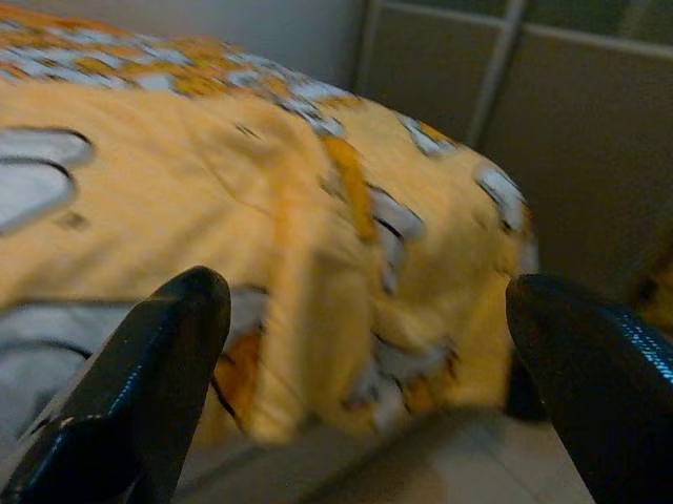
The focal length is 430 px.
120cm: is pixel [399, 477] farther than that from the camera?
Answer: Nope
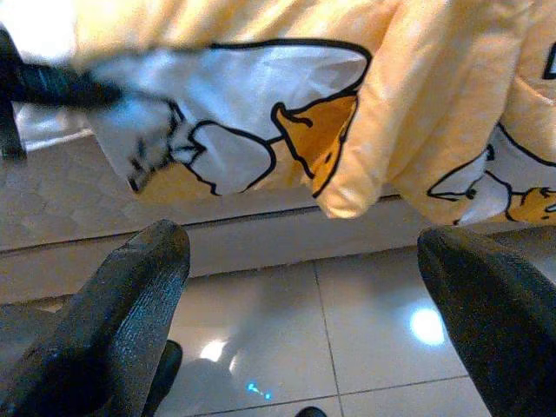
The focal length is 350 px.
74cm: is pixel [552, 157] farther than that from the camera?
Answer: Nope
